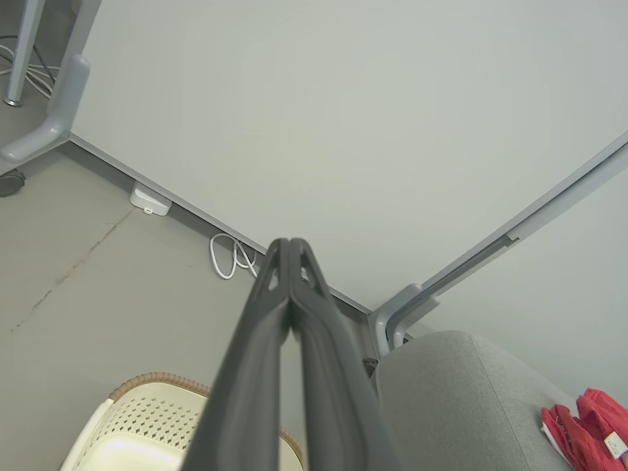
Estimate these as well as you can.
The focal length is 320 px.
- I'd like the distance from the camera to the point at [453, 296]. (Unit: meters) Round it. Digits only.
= 0.96
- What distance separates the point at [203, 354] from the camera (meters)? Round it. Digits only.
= 0.62
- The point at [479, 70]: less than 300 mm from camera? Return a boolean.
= false
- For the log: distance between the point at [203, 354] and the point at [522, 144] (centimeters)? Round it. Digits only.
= 79
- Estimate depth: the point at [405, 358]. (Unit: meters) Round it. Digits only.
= 0.70
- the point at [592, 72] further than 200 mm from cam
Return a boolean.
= true
